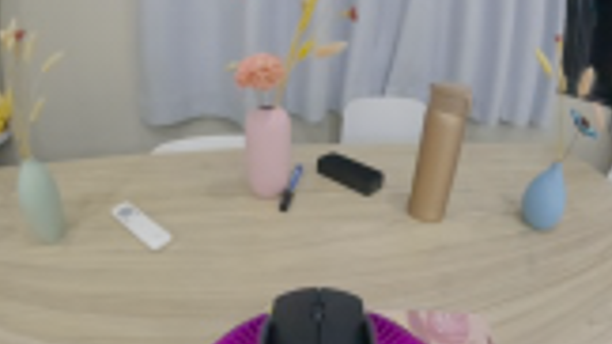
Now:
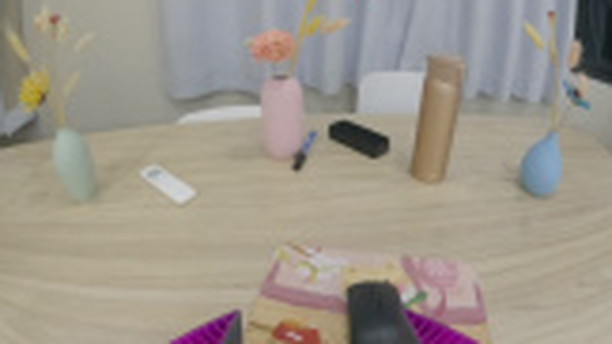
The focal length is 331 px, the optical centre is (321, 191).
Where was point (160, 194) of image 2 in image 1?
[132, 237]
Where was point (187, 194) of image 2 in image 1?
[161, 238]
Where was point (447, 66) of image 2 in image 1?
[453, 96]
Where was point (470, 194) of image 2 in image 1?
[472, 233]
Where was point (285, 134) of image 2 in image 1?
[271, 169]
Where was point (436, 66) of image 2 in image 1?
[440, 96]
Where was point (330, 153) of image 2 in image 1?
[319, 190]
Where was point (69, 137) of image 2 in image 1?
[34, 170]
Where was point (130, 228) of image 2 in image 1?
[100, 277]
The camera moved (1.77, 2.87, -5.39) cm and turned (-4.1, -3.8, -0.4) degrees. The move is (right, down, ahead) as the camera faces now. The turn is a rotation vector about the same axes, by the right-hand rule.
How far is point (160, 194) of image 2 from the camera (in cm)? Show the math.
Same point in image 1: (132, 237)
Lens distortion: too large to triangulate
Depth by eye ≈ 49.8 cm
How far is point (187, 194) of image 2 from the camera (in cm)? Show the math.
Same point in image 1: (161, 238)
Lens distortion: too large to triangulate
Depth by eye ≈ 48.5 cm
